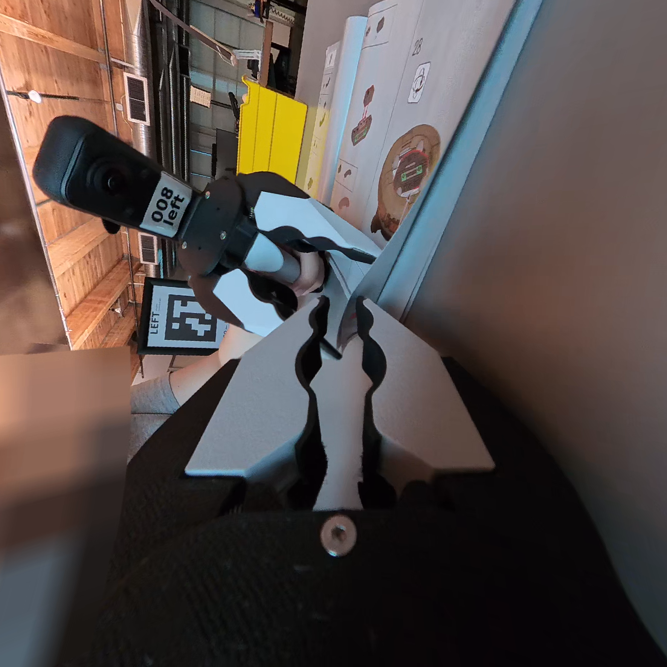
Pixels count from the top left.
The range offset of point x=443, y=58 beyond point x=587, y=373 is 61 millimeters.
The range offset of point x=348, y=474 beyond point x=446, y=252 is 83 millimeters.
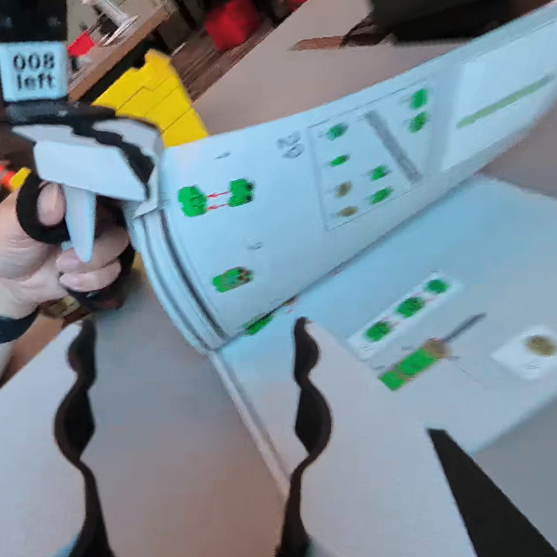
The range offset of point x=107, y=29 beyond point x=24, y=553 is 2338 millimeters.
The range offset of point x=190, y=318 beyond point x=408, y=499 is 150 millimeters.
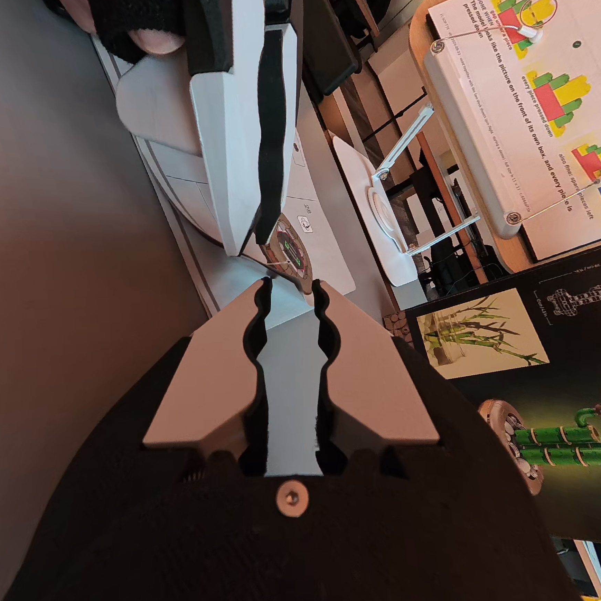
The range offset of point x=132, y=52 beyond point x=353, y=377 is 29 millimeters.
